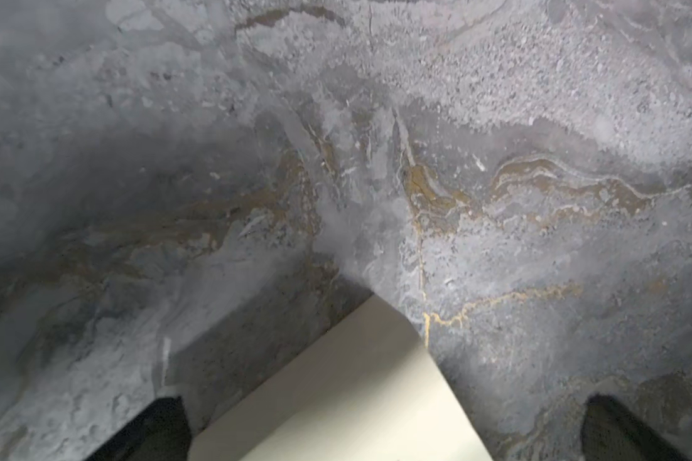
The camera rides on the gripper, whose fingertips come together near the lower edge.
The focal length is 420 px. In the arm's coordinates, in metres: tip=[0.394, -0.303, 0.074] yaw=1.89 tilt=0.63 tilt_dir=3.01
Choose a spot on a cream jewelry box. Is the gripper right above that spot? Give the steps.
Cream jewelry box: at (350, 448)
Going straight down, the gripper lands at: (360, 382)
Offset right in the picture ~ -0.003 m
Offset up in the picture ~ -0.017 m
Picture right, in the arm's axes = (cos(yaw), sin(yaw)) = (cos(1.89), sin(1.89)) = (-0.314, 0.949)
Picture up, in the arm's axes = (-sin(yaw), cos(yaw)) = (-0.949, -0.314)
Move = offset right * picture right + offset up * picture up = -0.003 * (-0.314, 0.949) + (-0.017) * (-0.949, -0.314) = (0.017, 0.002) m
Target = tip + move = (0.394, -0.303) + (0.017, 0.002) = (0.411, -0.301) m
Distance to move = sqrt(0.017**2 + 0.002**2) = 0.017 m
Lined up (within 0.02 m)? 0.017 < 0.02, so yes
